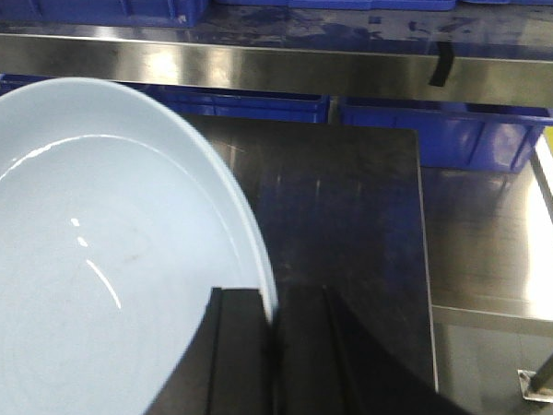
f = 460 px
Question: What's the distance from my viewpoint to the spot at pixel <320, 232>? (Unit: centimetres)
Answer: 47.5 centimetres

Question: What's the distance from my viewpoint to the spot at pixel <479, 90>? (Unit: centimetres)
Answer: 55.0 centimetres

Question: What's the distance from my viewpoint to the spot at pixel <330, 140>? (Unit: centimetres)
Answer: 59.1 centimetres

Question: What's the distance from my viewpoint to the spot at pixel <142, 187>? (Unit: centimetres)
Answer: 16.6 centimetres

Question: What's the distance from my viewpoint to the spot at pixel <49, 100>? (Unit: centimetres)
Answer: 16.1 centimetres

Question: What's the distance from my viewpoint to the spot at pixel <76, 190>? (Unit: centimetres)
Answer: 17.5 centimetres

